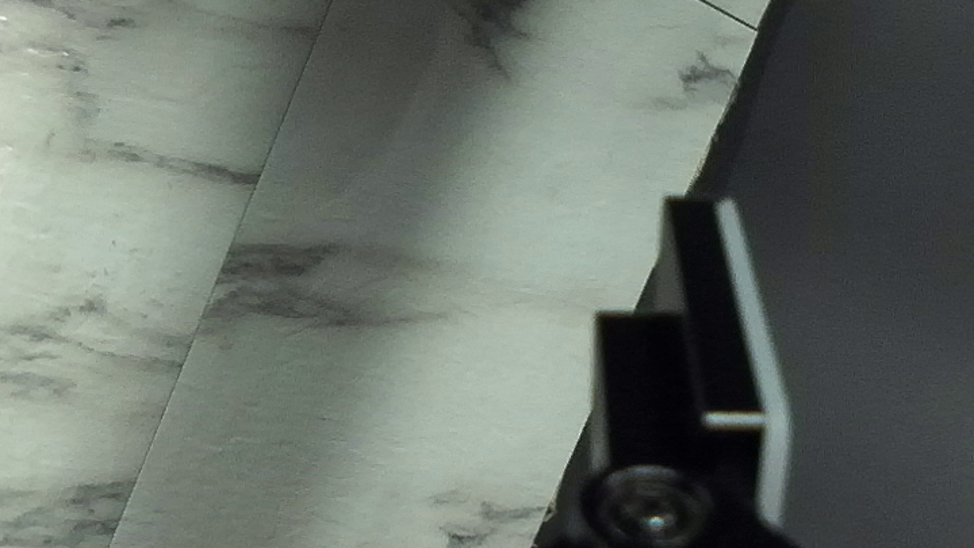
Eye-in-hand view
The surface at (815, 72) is 0.6 in above the floor.
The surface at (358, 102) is 0.0 in above the floor.
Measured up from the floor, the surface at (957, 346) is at 4.1 in.
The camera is 14.3 in above the floor.
